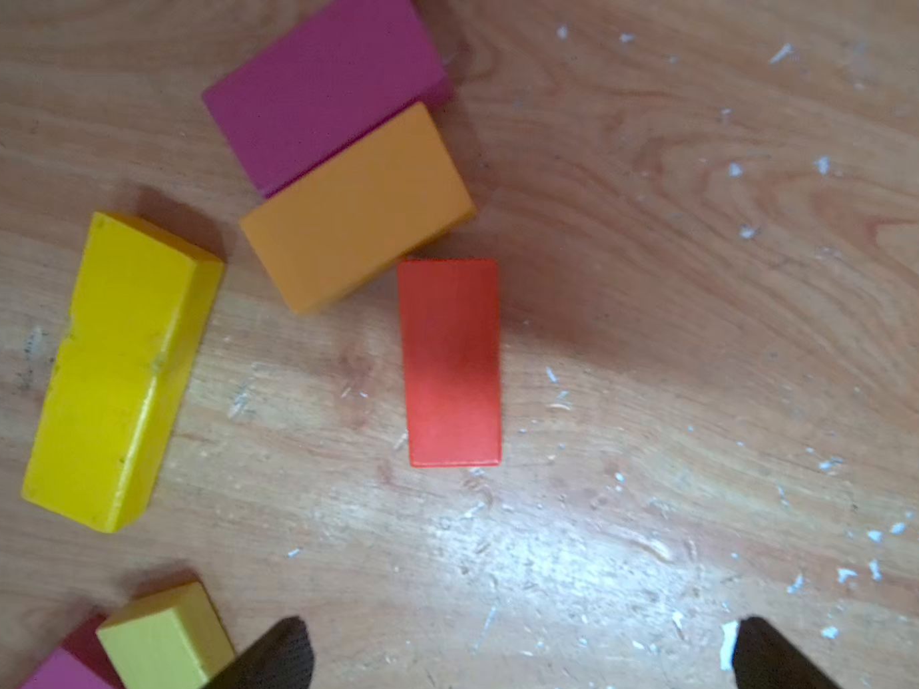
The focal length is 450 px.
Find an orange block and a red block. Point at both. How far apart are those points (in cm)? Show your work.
Orange block: pixel (356, 207), depth ≈ 12.4 cm
Red block: pixel (451, 362), depth ≈ 13.3 cm
Offset across the image ≈ 4.7 cm
Depth offset = 13.3 − 12.4 = 0.9 cm
Distance = √(offset across the image² + depth offset²) = √(4.7² + 0.9²) = 4.8 cm
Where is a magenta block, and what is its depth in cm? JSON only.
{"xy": [323, 89], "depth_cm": 11.8}
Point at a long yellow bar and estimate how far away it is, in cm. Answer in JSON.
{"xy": [117, 372], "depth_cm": 13.3}
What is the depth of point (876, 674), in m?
0.17
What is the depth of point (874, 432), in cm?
15.3
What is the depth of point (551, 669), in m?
0.17
